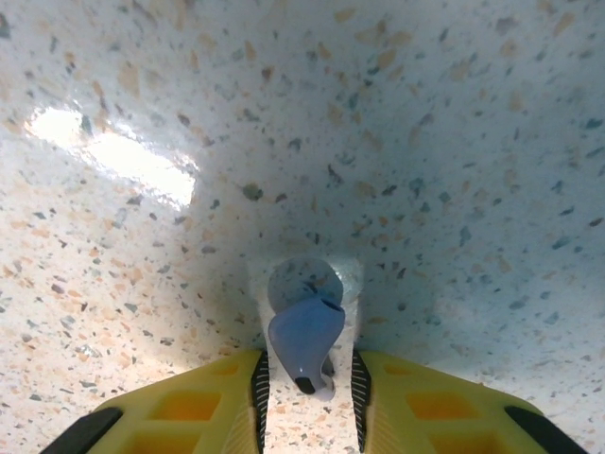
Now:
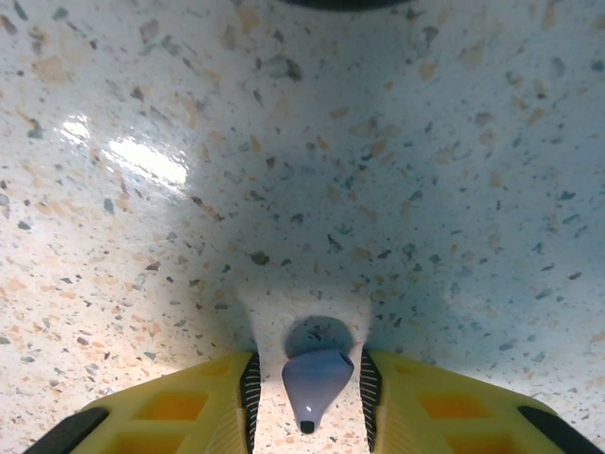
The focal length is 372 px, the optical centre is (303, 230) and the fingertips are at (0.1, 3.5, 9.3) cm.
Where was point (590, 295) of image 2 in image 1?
out of view
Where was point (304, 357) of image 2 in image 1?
[296, 306]
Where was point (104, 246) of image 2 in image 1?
[80, 174]
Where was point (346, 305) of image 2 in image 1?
[345, 252]
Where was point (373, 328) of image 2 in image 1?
[375, 280]
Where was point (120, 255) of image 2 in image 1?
[99, 186]
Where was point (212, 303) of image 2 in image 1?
[199, 245]
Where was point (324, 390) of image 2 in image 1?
[316, 344]
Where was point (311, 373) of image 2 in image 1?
[305, 324]
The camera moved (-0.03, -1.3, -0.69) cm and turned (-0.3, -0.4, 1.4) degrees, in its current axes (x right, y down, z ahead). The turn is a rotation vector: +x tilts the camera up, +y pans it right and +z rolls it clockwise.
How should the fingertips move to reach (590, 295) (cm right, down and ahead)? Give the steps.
In image 1: out of view, so can't triangulate
Estimated depth ≈ 7.9 cm
Right of the camera = (x - centre x) × depth / focal length = (590 - 303) × 7.9 / 372 = 6.1 cm
Down from the camera = (y - centre y) × depth / focal length = (295 - 230) × 7.9 / 372 = 1.4 cm
From the fingertips = (right, down, depth) - fingertips = (6.1, 1.4, 7.9) - (0.1, 3.5, 9.3) = (6.0, -2.1, -1.4) cm
Between the fingers? no
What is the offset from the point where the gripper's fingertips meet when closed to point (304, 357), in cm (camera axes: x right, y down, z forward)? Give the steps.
In image 1: (296, 306)
Lens distortion: small
With the camera's turn undone = (296, 306) rotated by (0.3, 0.4, -1.4) degrees = (300, 304)
Shift in y = 304 - 357 = -53 px
Pixels from centre = 304 - 230 = 74 px
Depth = (focal length × move down - pixels from centre × move ahead) / shift = (372 × (-1.3) - 74 × (-0.69)) / (-53) = (-483.6 - (-51.06)) / (-53) = -432.54 / (-53) = 8.2 cm
Right of the camera = (x - centre x) × depth / focal length = (304 - 303) × 8.2 / 372 = 0.0 cm
Down from the camera = (y - centre y) × depth / focal length = (357 - 230) × 8.2 / 372 = 2.8 cm
From the fingertips = (right, down, depth) - fingertips = (0.0, 2.8, 8.2) - (0.1, 3.5, 9.3) = (-0.1, -0.7, -1.1) cm
Between the fingers? maybe
